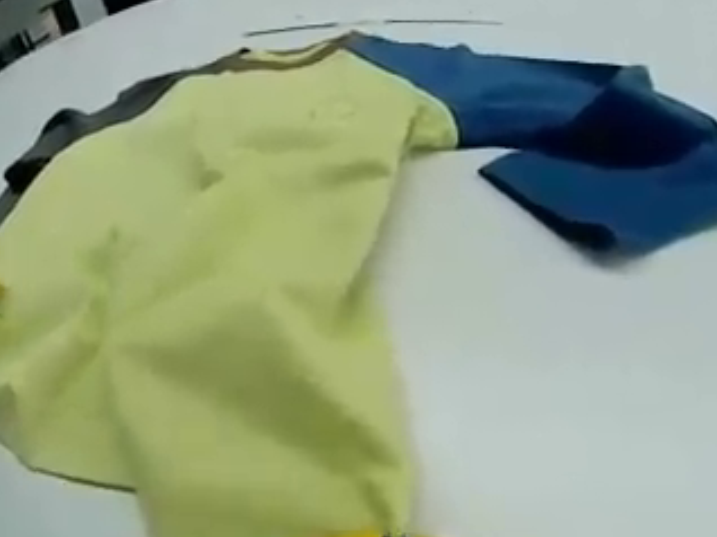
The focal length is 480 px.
> What depth would a depth sensor at the camera report for the blue cloth near (609, 156)?
It's 0.218 m away.
> How far does the camera sit from the point at (445, 307)?
About 0.174 m.
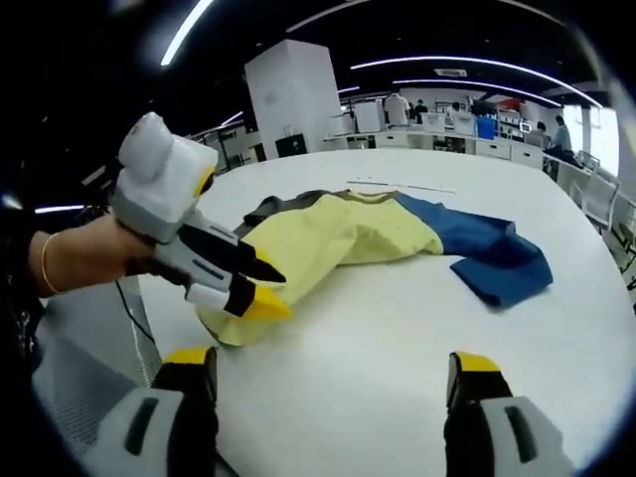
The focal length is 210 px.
> What depth would a depth sensor at the camera report for the white pillar near (293, 99)?
It's 2.269 m away.
> How far does the camera sit from the point at (283, 108)?
About 2.423 m.
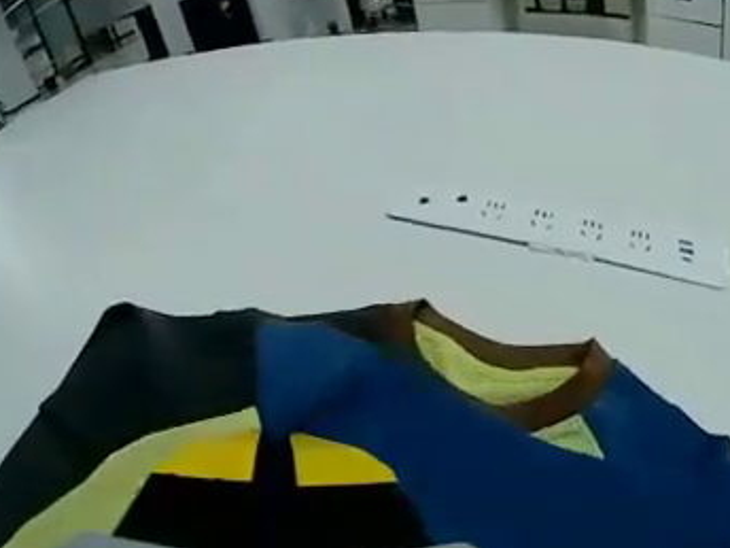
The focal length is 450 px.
> What depth would a depth sensor at the camera report for the white power strip near (561, 236)?
It's 0.328 m away.
> How far does the camera sit from the point at (569, 96)?
About 0.504 m.
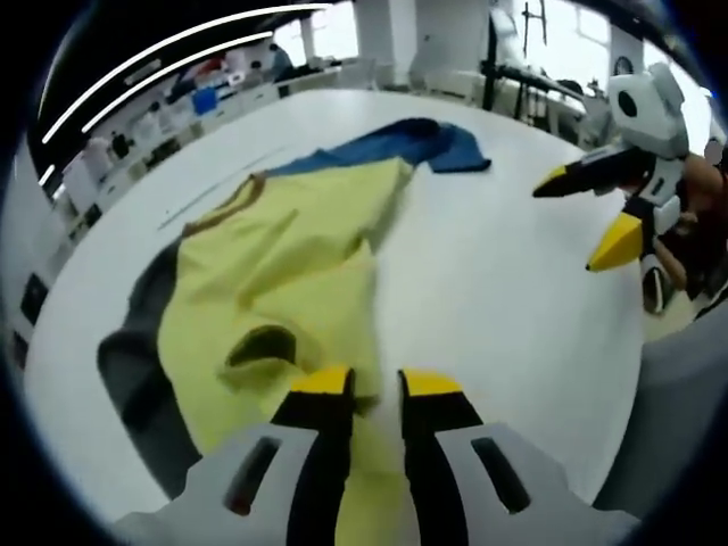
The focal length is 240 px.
> What depth would a depth sensor at the camera report for the white table near (512, 330)?
It's 0.140 m away.
> How far does the camera sit from the point at (432, 279)?
About 0.172 m.
